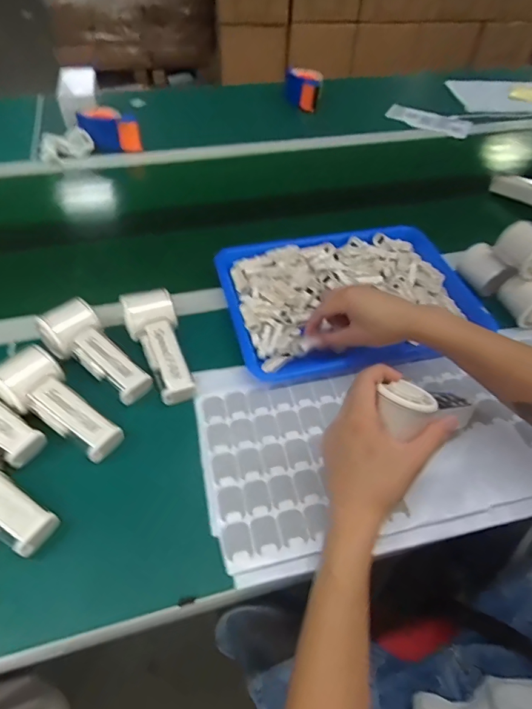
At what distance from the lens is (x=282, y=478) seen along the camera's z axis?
455 millimetres

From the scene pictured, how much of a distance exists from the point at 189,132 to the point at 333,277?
935 millimetres

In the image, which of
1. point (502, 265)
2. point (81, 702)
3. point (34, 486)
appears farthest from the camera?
point (81, 702)

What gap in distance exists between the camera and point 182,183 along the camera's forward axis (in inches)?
35.46

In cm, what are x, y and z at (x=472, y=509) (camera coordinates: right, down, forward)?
(20.8, 15.7, 44.4)

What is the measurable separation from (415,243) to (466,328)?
279 millimetres

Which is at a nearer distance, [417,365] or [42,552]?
[42,552]

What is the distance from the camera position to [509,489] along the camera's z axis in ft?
1.52

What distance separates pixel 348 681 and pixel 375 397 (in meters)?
0.21

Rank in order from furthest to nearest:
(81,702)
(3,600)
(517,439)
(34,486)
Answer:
1. (81,702)
2. (517,439)
3. (34,486)
4. (3,600)

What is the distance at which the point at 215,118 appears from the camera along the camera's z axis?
50.21 inches

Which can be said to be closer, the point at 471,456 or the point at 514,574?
the point at 471,456

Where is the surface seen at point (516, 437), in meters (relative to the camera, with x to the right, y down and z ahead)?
(0.284, 0.094, 0.499)

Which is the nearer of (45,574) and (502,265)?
(45,574)

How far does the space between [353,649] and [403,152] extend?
1.03 m

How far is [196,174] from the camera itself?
0.90m

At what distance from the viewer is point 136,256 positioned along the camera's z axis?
2.323ft

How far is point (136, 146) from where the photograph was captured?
0.90 m

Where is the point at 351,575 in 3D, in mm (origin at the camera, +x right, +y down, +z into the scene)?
(68, 176, 352)

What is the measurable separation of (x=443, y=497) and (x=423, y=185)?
2.149 ft

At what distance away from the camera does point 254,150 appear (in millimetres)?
963

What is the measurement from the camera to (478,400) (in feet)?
1.74

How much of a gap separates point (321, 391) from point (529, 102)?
1.27m
